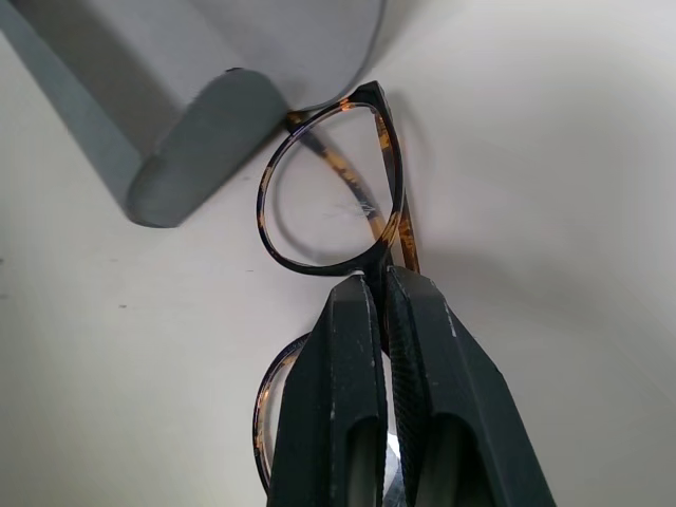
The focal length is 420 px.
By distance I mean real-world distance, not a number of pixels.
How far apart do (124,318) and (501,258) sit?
11.3cm

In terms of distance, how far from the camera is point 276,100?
12.8cm

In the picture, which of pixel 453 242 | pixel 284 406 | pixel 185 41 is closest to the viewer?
pixel 284 406

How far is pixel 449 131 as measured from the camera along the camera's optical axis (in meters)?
0.122

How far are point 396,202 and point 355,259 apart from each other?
2.1 cm

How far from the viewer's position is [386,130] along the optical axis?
0.121 metres

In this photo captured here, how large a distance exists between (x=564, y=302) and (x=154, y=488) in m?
0.118

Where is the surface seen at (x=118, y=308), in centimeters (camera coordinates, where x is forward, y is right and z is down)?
(13.1, -6.8, 1.8)

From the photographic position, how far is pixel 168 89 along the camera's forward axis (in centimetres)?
15.2

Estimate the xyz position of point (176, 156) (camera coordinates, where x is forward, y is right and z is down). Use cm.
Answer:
(11.8, -4.4, -2.7)

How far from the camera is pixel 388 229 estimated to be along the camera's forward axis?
10.9 centimetres

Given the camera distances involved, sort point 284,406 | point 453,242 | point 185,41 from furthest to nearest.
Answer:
1. point 185,41
2. point 453,242
3. point 284,406

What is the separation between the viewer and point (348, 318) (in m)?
0.074

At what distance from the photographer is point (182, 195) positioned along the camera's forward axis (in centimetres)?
13.0

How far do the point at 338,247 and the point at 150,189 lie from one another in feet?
0.186

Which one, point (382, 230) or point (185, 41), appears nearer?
point (382, 230)

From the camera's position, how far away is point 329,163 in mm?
129

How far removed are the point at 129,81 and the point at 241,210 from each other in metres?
0.074

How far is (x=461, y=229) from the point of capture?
114mm

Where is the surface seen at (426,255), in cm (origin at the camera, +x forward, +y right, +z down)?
(11.4, 2.5, 0.1)

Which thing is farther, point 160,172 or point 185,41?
point 185,41

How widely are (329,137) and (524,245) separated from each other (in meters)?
0.065

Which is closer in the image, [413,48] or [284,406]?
[284,406]
